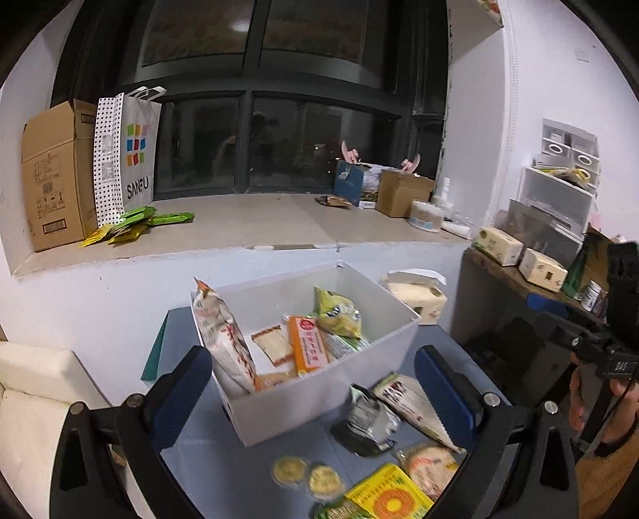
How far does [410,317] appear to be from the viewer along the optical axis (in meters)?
0.35

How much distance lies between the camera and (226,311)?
0.982 ft

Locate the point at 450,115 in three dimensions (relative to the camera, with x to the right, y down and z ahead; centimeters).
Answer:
(52.8, -63.0, 70.0)

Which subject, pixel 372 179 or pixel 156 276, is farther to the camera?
pixel 372 179

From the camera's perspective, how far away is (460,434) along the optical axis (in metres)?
0.06

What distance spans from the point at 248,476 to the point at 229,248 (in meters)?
0.39

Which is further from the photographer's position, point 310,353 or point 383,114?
point 383,114

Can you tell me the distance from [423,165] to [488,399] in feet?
3.78

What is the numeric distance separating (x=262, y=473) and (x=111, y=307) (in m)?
0.47

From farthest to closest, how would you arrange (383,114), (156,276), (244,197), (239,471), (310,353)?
(383,114) > (244,197) > (156,276) > (310,353) > (239,471)

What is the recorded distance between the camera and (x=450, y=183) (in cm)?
78.3

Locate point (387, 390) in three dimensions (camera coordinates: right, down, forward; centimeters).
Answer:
(10.3, 16.3, 31.4)

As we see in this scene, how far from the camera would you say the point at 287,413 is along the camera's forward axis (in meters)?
0.25

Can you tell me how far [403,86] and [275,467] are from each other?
53.68 inches

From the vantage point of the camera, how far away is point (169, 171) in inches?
31.05

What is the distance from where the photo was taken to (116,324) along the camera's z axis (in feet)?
1.43

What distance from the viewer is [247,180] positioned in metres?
0.90

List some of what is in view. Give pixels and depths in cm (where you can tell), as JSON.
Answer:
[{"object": "orange pack", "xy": [308, 344], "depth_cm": 39.5}, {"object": "silver-black pack", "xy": [370, 423], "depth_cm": 24.9}, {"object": "SANFU bag", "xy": [128, 156], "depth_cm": 51.5}, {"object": "white box", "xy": [332, 393], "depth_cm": 28.5}, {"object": "yellow pack", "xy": [389, 499]}, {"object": "tall pale bag", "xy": [226, 339], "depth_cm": 28.7}]
